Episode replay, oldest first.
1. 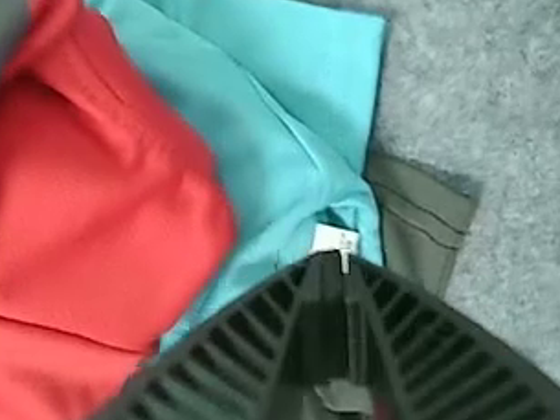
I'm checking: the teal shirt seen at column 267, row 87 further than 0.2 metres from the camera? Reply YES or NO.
YES.
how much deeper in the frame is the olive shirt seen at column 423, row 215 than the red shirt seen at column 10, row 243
Approx. 0.053 metres.
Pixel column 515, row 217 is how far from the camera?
Approx. 0.262 metres.
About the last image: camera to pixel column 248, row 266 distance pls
Approx. 0.241 metres.
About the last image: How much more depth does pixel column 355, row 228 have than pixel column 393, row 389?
Approx. 0.159 metres.
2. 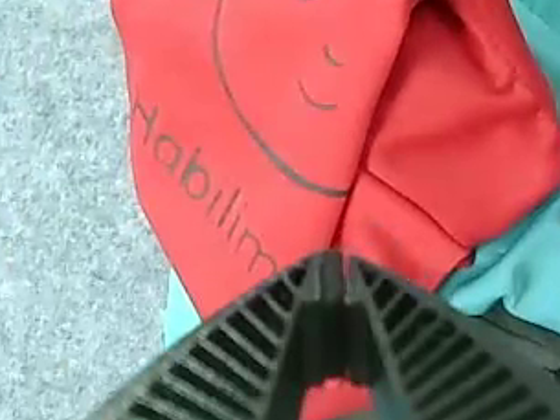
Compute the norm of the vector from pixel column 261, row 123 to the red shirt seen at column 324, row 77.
Approx. 0.027 metres.
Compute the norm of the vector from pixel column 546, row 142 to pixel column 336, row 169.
Approx. 0.066 metres.
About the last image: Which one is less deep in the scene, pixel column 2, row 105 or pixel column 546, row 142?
Pixel column 546, row 142.
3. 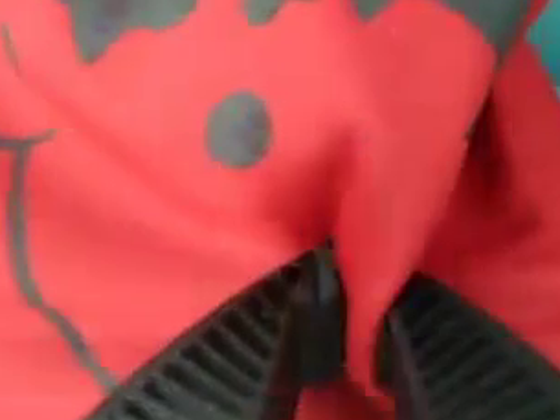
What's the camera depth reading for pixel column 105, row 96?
Approx. 0.139 metres.
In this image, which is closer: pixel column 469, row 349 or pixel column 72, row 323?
Pixel column 469, row 349.
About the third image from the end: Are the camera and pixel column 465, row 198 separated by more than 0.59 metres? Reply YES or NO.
NO.
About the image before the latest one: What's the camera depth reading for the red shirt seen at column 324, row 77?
Approx. 0.236 metres.
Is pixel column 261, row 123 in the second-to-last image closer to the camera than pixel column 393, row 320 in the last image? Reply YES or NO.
NO.
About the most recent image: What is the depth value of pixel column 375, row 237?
Approx. 0.122 metres.
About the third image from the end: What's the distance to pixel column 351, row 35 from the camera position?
Approx. 0.265 metres.
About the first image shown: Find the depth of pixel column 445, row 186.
Approx. 0.263 metres.
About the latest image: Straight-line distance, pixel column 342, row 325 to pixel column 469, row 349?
Approx. 0.025 metres.
